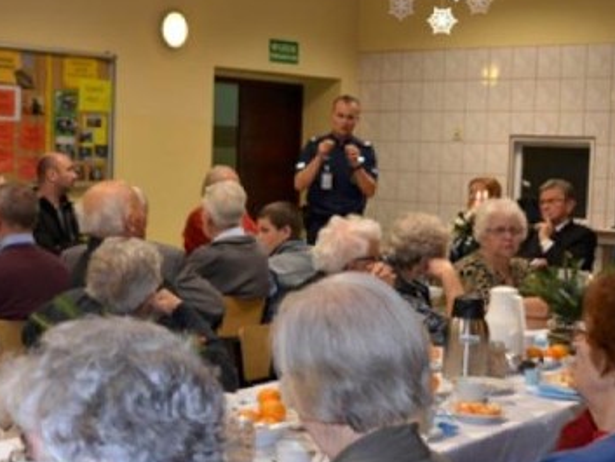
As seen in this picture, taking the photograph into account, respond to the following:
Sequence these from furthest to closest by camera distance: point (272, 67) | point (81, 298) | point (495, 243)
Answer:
point (272, 67), point (495, 243), point (81, 298)

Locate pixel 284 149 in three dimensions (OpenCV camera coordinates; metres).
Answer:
(-0.21, -0.74, 10.69)

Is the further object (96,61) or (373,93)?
(373,93)

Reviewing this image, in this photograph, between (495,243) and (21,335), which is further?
(495,243)

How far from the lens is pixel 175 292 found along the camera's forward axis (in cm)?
482

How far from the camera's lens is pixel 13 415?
151 centimetres

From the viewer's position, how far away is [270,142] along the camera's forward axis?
10.5 meters

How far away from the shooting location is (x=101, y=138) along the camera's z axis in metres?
8.31

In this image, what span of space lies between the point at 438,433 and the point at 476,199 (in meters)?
5.22

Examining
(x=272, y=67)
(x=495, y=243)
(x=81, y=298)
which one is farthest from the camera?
(x=272, y=67)

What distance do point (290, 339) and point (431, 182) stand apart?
838 centimetres

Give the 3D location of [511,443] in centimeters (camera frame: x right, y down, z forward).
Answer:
(63, 66, 368)

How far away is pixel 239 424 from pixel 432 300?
237 centimetres

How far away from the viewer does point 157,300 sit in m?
4.06

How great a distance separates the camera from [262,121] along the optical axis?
10.4 meters

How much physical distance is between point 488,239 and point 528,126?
454cm

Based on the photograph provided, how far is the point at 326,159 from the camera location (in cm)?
861

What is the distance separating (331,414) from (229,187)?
3.82 m

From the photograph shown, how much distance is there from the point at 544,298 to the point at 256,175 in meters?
5.37

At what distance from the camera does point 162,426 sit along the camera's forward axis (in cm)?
144

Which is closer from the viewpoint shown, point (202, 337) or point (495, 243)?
point (202, 337)

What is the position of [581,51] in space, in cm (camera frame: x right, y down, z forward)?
(217, -143, 971)

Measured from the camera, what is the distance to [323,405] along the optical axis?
2.09 meters
